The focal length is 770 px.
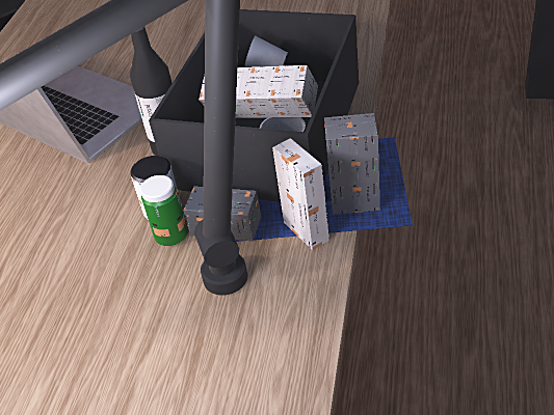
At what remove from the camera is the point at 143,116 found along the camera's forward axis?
1541 millimetres

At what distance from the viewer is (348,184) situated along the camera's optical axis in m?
1.370

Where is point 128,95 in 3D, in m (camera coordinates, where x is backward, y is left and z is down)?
(-1.759, 0.337, -0.253)

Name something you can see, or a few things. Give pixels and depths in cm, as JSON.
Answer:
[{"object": "cup", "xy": [264, 54], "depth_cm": 159.9}, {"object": "laptop", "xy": [74, 97], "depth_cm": 178.1}, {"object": "box", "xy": [273, 91], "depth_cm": 144.2}]

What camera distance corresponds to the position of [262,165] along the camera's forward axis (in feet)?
4.624

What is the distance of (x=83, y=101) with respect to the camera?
1.764 m

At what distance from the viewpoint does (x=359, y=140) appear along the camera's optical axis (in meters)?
1.302

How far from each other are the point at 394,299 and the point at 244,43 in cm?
91.3

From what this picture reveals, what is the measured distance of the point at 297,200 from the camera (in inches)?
51.68

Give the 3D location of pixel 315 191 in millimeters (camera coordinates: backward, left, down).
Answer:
(-1280, -64, -27)

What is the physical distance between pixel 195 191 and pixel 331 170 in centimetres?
25.3

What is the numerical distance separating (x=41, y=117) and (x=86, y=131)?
0.451ft

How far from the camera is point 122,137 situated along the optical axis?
65.70 inches

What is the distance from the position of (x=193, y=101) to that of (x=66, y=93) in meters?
0.384

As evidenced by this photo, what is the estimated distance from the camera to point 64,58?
35.69 inches
